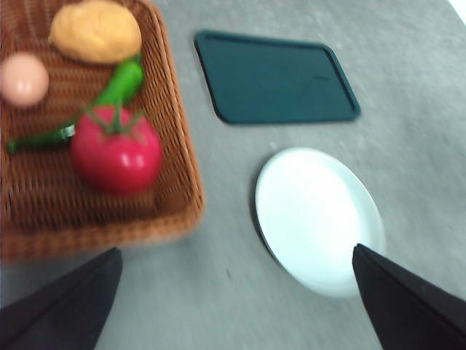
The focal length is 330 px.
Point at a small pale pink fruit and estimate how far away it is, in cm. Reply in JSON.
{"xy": [24, 79], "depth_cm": 30.9}
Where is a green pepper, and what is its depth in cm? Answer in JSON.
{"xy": [117, 87], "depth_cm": 35.1}
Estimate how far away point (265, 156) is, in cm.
44.4
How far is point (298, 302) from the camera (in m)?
0.372
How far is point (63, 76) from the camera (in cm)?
36.7
